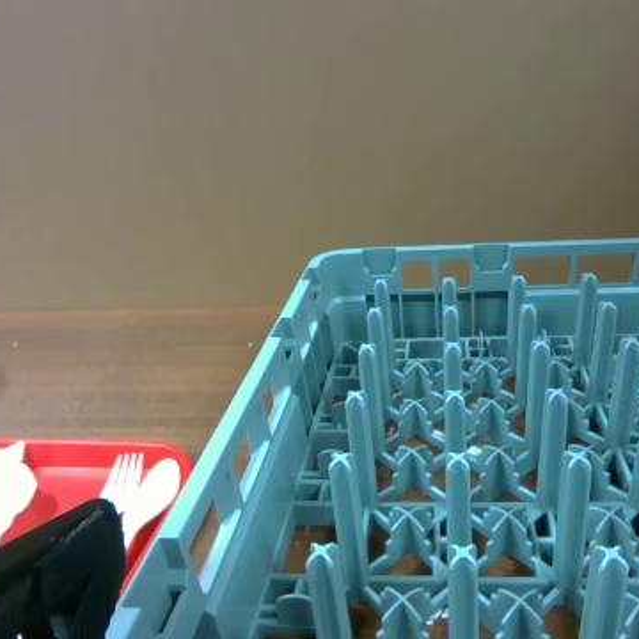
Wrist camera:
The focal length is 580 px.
The left-right offset of the red tray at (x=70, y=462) with respect to the end effector is 23.2 cm left.
Measured at the fingertips, my distance to the white fork is 34.2 cm.
The remaining forward travel before the fingers are even with the red tray is 25.0 cm.
